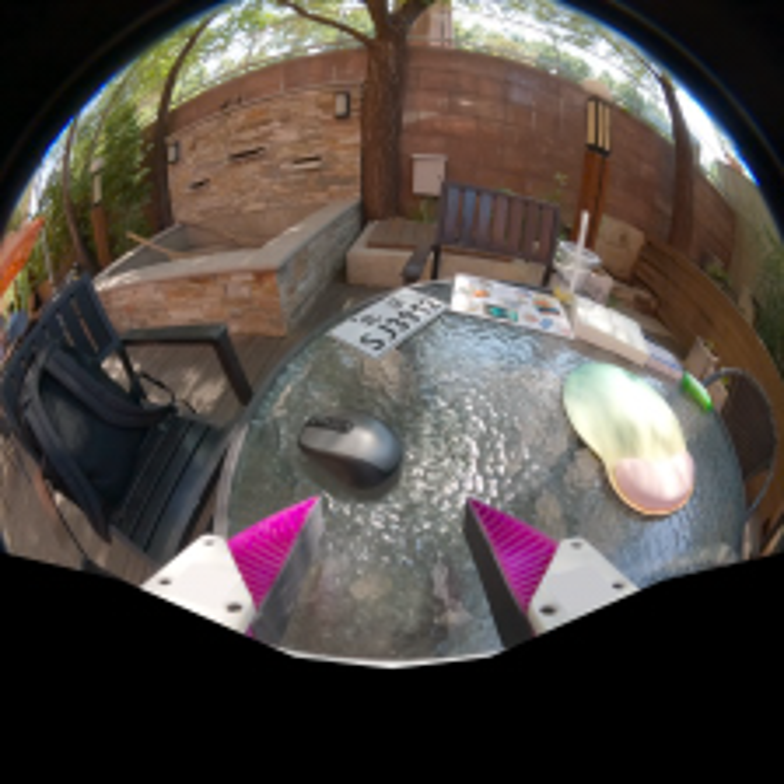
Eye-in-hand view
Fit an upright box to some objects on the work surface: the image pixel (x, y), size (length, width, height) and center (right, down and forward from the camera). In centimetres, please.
1. black computer mouse: [358, 449], [8.5, 4.9, 3.5], [-3.7, 4.7, 25.0] cm

